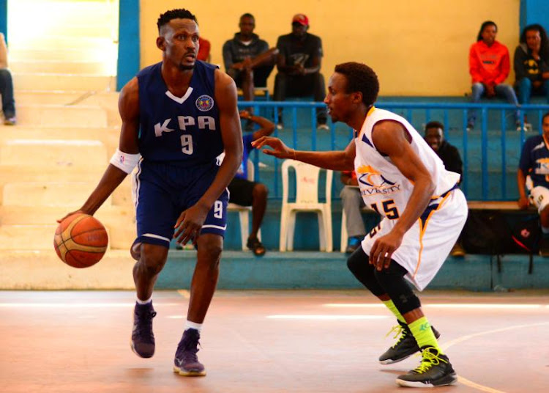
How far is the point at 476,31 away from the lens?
14.2 meters

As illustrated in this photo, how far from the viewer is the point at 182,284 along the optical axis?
959 centimetres

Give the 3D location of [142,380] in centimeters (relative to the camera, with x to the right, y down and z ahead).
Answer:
(-63, 87, 468)

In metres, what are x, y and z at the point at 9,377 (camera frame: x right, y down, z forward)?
(-1.26, 0.86, 4.70)

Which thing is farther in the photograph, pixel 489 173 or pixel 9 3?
pixel 9 3

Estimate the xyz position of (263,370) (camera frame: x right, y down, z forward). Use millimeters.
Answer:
(-57, 877, 4977)

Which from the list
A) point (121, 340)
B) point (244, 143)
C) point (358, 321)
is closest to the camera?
point (121, 340)

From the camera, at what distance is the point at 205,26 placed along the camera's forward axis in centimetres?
1380

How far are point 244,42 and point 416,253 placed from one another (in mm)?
8085

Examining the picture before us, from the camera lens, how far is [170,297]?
29.0 feet

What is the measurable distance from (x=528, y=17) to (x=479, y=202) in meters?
4.77

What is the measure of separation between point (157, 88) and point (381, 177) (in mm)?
1213

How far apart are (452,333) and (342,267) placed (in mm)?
3359

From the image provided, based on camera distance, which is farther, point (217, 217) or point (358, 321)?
point (358, 321)

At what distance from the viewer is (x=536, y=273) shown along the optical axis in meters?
9.94

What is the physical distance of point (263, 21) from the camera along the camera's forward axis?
547 inches

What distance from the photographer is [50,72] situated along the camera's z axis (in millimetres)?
13125

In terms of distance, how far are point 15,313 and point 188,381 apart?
3225 mm

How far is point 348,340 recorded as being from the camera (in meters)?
6.16

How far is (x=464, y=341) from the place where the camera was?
20.2 feet

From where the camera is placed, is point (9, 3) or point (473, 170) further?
point (9, 3)

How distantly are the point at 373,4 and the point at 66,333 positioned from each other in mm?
9004

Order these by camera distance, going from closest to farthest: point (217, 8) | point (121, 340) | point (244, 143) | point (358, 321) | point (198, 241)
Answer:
point (198, 241) < point (121, 340) < point (358, 321) < point (244, 143) < point (217, 8)
